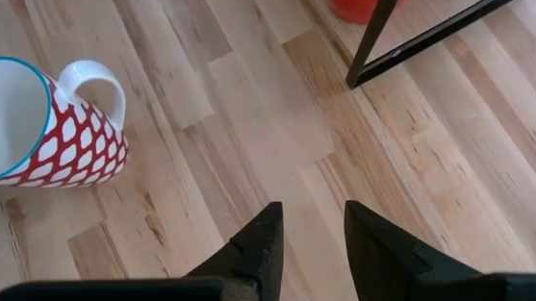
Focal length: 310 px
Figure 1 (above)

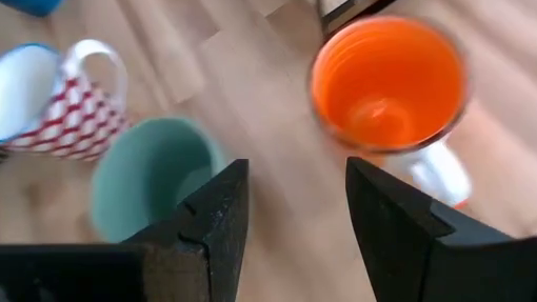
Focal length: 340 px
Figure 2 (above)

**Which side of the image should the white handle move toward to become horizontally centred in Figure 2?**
Left.

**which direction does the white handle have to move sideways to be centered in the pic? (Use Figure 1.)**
Right.

